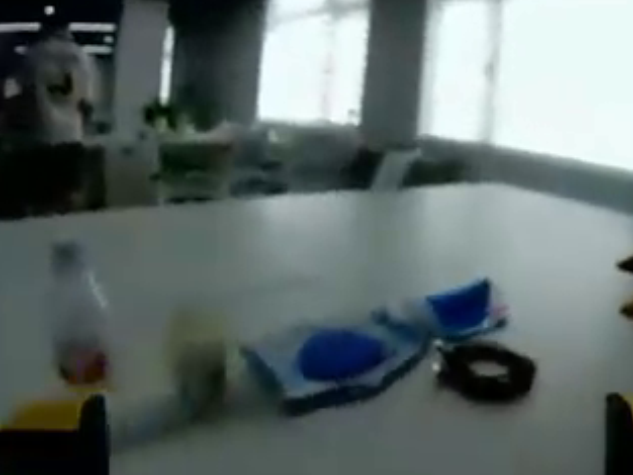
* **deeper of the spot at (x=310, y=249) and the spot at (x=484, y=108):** The spot at (x=484, y=108)
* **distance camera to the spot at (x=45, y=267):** 65.2cm
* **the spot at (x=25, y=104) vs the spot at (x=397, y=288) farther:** The spot at (x=25, y=104)
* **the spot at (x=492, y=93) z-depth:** 254.1cm
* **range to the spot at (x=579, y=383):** 42.0cm
